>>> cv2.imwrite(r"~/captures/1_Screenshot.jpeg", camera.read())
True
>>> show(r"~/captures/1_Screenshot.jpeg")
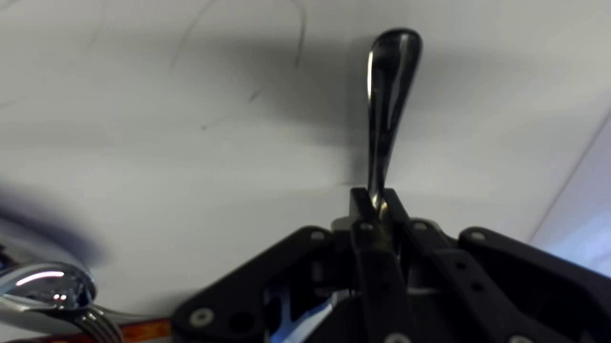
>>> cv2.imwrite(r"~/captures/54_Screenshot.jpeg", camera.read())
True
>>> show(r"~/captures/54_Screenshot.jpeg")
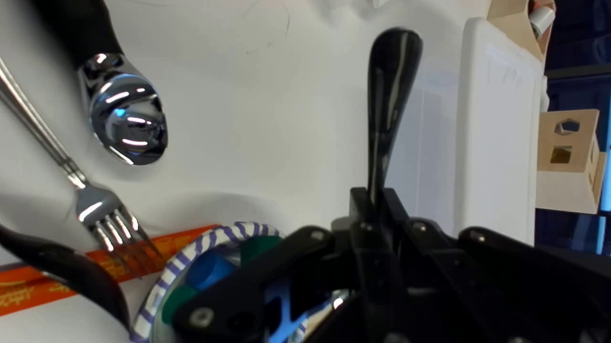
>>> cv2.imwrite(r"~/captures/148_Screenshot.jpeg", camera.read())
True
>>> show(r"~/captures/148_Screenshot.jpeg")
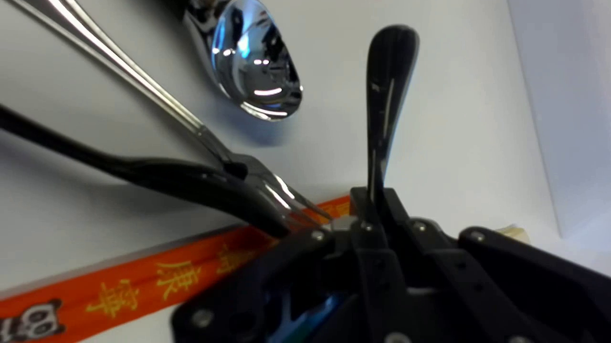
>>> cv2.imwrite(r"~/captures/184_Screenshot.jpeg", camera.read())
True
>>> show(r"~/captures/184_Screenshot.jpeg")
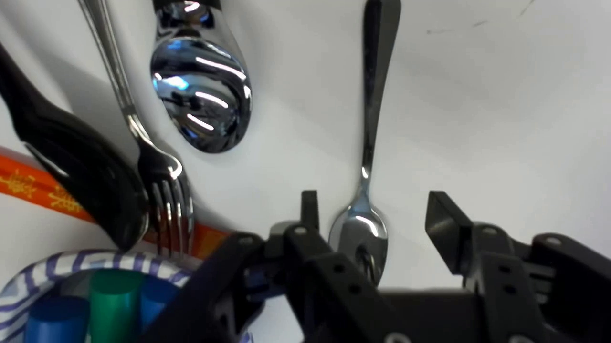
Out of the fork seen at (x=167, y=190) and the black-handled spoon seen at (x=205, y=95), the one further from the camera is the fork.
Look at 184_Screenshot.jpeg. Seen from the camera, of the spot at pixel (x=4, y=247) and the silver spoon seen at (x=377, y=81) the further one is the spot at pixel (x=4, y=247).
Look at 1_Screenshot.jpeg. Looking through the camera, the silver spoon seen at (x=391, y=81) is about 14 cm away.
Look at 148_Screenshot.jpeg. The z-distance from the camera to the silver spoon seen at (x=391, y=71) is 14 cm.
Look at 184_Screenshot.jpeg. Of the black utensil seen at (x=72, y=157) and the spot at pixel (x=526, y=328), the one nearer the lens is the spot at pixel (x=526, y=328).
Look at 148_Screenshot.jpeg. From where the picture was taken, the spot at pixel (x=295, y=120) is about 21 cm away.
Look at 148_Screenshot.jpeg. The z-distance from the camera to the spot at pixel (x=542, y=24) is 36 cm.
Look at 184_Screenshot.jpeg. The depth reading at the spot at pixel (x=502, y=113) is 20 cm.
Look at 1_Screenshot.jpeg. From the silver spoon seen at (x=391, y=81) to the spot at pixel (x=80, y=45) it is 11 cm.
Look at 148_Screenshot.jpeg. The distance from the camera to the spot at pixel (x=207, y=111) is 19 cm.
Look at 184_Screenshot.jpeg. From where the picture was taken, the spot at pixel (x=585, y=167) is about 21 cm away.
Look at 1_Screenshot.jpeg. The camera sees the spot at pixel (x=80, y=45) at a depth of 12 cm.
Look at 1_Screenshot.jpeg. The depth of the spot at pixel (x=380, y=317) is 8 cm.
